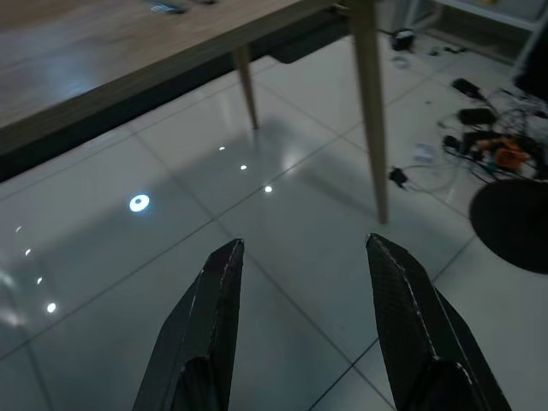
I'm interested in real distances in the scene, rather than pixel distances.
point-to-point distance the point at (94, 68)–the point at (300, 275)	73.9 cm
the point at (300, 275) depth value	92.5 cm
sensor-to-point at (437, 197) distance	106.9 cm
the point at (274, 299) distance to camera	88.8 cm
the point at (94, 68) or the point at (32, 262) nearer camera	the point at (94, 68)
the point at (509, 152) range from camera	110.0 cm
